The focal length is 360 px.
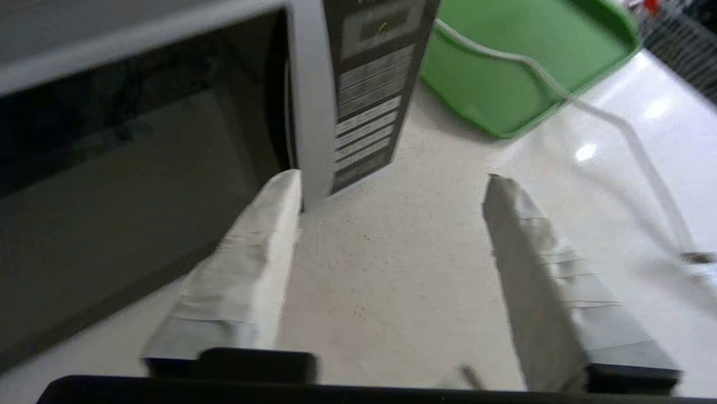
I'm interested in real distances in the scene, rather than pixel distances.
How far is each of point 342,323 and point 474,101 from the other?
0.340m

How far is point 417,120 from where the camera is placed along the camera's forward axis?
0.459 meters

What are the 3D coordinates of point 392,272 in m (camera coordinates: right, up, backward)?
(0.034, -0.070, -0.374)

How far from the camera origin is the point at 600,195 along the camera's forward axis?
18.07 inches

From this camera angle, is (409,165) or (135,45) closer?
(135,45)

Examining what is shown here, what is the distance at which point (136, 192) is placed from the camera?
0.705 feet

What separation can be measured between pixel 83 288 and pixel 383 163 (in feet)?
0.913

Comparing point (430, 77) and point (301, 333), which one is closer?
point (301, 333)

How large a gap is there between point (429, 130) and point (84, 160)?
1.194 feet

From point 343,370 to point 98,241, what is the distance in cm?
22.5

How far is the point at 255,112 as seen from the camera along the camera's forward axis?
8.63 inches

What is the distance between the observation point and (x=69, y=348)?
0.317 m

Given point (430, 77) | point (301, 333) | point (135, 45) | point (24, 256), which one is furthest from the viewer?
point (430, 77)

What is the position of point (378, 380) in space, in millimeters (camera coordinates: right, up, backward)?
(17, -162, -332)

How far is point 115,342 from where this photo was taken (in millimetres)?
322

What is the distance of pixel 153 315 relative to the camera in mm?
334

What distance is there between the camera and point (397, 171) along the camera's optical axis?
1.392 ft

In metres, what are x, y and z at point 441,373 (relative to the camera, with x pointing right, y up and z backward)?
(0.077, -0.161, -0.343)

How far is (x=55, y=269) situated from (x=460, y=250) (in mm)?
346

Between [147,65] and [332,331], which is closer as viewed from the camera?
[147,65]

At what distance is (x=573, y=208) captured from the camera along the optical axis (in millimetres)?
446

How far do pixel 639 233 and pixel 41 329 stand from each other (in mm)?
615

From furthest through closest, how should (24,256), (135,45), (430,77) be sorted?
(430,77)
(24,256)
(135,45)
